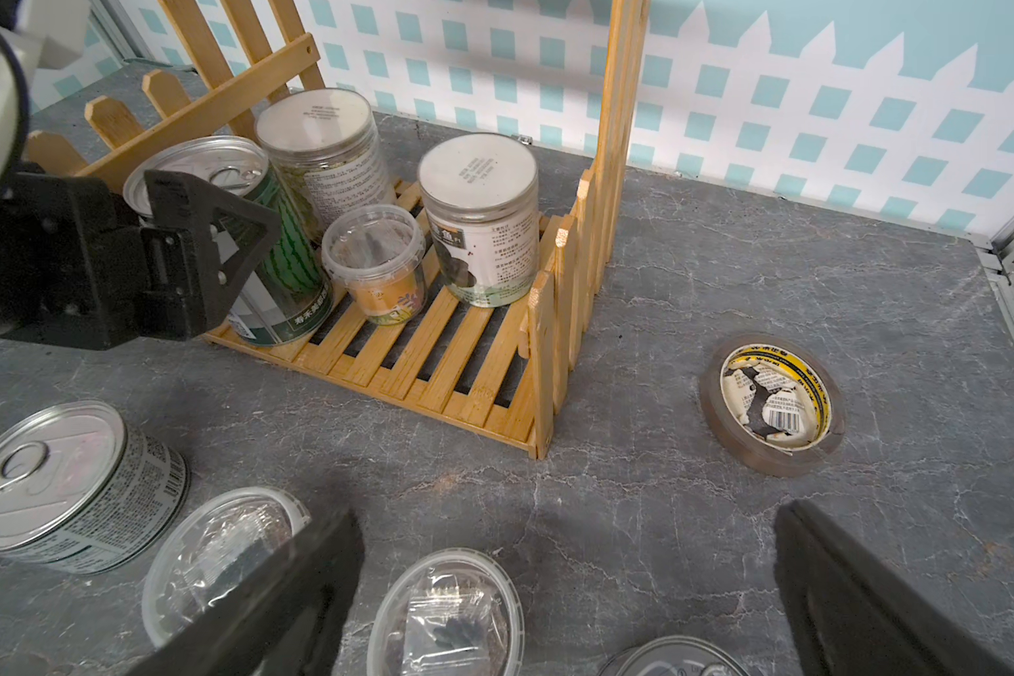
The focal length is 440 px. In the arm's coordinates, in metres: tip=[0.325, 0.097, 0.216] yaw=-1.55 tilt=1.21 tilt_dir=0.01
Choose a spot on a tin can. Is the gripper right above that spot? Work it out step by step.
Tin can: pixel (73, 488)
Where the gripper would land: (552, 655)
Offset right in the picture ≈ -0.259 m
Offset up in the picture ≈ 0.056 m
Picture right, in the arm's axes = (cos(yaw), sin(yaw)) = (cos(-1.55), sin(-1.55)) = (0.021, -1.000)
Picture up, in the arm's axes = (-sin(yaw), cos(yaw)) = (1.000, 0.021)
Move = offset right * picture right + offset up * picture up = -0.259 * (0.021, -1.000) + 0.056 * (1.000, 0.021) = (0.051, 0.260) m
Goal = tip + move = (0.325, 0.097) + (0.051, 0.260) = (0.376, 0.357) m
Distance to move = sqrt(0.051^2 + 0.260^2) = 0.265 m
Lined up (within 0.02 m)? 0.265 >= 0.02, so no
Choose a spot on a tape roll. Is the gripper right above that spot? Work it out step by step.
Tape roll: pixel (743, 351)
Where the gripper would land: (552, 655)
Offset right in the picture ≈ 0.148 m
Offset up in the picture ≈ 0.181 m
Picture right, in the arm's axes = (cos(yaw), sin(yaw)) = (cos(-1.55), sin(-1.55)) = (0.021, -1.000)
Picture up, in the arm's axes = (-sin(yaw), cos(yaw)) = (1.000, 0.021)
Move = offset right * picture right + offset up * picture up = 0.148 * (0.021, -1.000) + 0.181 * (1.000, 0.021) = (0.184, -0.144) m
Goal = tip + move = (0.325, 0.097) + (0.184, -0.144) = (0.509, -0.047) m
Distance to move = sqrt(0.184^2 + (-0.144)^2) = 0.234 m
Lined up (within 0.02 m)? 0.234 >= 0.02, so no
